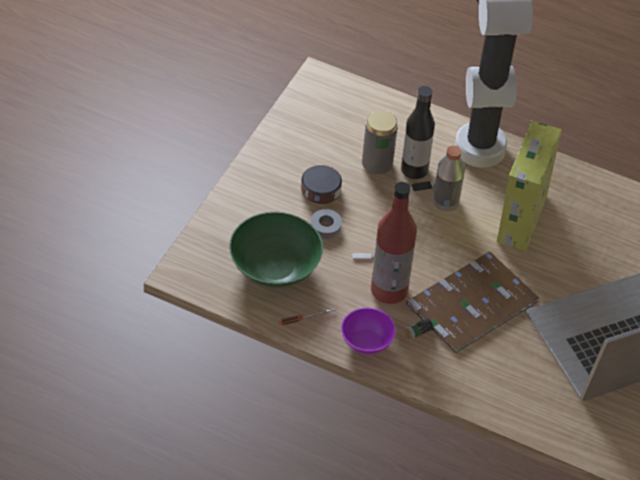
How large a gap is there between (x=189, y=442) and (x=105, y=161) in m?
0.91

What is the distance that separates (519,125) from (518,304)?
4.555 feet

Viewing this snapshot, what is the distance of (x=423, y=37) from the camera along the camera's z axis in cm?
511.4

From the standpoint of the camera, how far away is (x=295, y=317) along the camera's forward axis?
3548 millimetres

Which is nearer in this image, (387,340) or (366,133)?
(387,340)

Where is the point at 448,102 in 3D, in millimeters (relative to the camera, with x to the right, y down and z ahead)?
(349, -374, 4953)

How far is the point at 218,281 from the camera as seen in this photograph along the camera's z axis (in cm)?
361.2

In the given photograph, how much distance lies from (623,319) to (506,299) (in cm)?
23.2

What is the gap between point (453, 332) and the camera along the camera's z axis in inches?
139.60

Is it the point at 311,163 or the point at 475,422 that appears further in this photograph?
the point at 311,163

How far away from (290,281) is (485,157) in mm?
553

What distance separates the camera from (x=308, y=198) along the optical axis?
3.75m

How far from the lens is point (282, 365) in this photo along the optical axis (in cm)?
434.9

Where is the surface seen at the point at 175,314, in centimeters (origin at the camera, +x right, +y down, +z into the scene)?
(-35.1, 18.1, 443.2)

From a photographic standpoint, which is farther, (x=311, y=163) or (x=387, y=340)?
(x=311, y=163)

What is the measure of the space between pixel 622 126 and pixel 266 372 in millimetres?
1278

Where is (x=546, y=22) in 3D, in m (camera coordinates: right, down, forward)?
(0.644, -0.618, 5.181)

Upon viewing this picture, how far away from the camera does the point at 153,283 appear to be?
3600 millimetres

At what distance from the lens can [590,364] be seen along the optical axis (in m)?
3.51

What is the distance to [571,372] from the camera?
349.6cm

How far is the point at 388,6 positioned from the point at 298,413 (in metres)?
1.44
